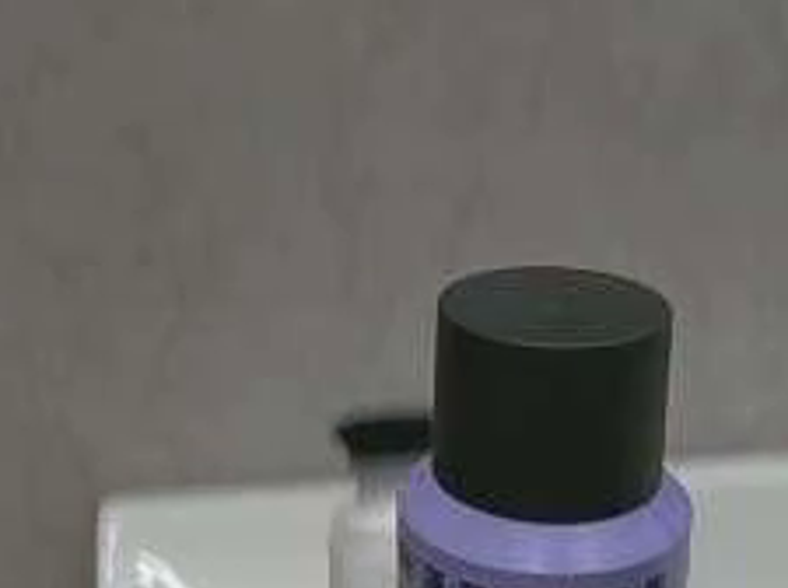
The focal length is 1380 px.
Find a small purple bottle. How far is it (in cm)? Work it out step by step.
Position in the image: (548, 516)
Opposite edges: (401, 521), (691, 521)
Size in the image = 691 - 401 = 290 px
True size: about 4.1 cm
Depth = focal length * true size / size in the image = 1380 * 4.1 / 290 = 19.5 cm
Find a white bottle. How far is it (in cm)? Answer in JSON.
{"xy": [383, 446], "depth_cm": 37.3}
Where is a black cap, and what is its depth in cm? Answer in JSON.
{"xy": [548, 355], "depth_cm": 17.8}
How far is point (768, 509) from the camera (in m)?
0.575
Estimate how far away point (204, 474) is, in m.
0.553
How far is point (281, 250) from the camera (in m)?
0.539
